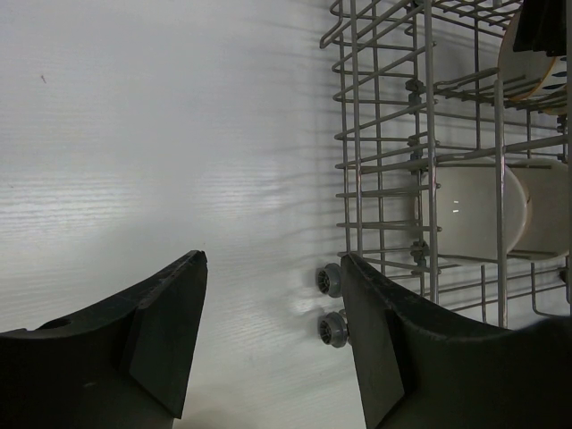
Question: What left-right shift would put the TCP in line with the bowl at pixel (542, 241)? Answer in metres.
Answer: right: 0.286 metres

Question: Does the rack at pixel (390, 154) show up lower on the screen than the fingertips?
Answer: no

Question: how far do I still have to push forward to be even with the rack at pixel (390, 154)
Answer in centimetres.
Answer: 17.9 centimetres

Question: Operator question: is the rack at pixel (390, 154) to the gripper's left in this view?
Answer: no

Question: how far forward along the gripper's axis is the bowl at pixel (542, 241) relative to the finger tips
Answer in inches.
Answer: 5.4 inches

